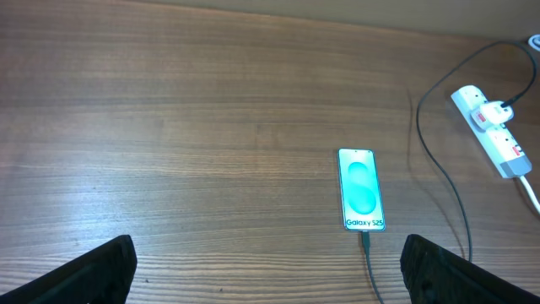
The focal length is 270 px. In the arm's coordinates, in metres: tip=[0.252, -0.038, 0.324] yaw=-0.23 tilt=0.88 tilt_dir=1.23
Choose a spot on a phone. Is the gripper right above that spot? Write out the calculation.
Phone: at (359, 180)
Where the gripper would land: (236, 267)
Error right in the image ≈ 0.205 m
Error up in the image ≈ 0.145 m
Image right, in the arm's axes = (cos(yaw), sin(yaw)) = (cos(-0.23), sin(-0.23)) = (0.974, -0.228)
Image up, in the arm's axes = (-sin(yaw), cos(yaw)) = (0.228, 0.974)
Move = error right · image right + error up · image up = 0.205 · (0.974, -0.228) + 0.145 · (0.228, 0.974) = (0.233, 0.094) m
Goal = tip + move = (0.252, -0.038) + (0.233, 0.094) = (0.485, 0.056) m
Distance to move = √(0.233² + 0.094²) = 0.251 m
Lined up (within 0.02 m)? 0.251 ≥ 0.02, so no
